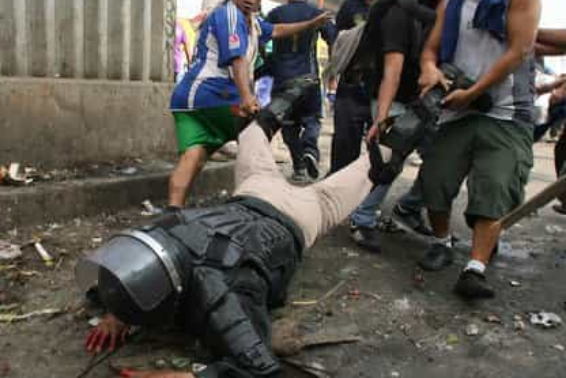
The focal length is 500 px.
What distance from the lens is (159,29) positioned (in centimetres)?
455

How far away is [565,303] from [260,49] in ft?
8.39

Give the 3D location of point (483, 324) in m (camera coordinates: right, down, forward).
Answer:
(0.94, 0.65, 2.49)

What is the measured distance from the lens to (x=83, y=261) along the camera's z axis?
1786mm

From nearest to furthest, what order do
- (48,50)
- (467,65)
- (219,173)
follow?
(467,65) < (48,50) < (219,173)

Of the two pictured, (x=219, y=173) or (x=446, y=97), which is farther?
(x=219, y=173)

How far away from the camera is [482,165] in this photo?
286cm

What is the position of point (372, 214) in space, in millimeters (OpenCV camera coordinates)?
(593, 173, 3497)

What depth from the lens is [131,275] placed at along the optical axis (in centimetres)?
163

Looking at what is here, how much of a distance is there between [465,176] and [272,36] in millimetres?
1829

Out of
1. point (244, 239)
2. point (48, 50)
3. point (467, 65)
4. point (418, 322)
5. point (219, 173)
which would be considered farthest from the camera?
point (219, 173)

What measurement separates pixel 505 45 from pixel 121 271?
2281mm

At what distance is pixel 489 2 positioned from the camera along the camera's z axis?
2720mm

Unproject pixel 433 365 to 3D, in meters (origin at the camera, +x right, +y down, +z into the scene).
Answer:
(0.60, 0.71, 2.09)

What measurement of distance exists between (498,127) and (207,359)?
6.51ft

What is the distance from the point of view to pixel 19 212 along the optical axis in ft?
9.78

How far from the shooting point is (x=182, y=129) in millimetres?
3367

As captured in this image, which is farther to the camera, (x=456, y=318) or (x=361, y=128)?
(x=361, y=128)

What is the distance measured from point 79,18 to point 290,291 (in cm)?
277

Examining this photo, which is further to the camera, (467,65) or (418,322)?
(467,65)

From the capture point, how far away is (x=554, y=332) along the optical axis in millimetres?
2472

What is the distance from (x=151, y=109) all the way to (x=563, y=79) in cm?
316

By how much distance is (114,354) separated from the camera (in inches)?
75.2
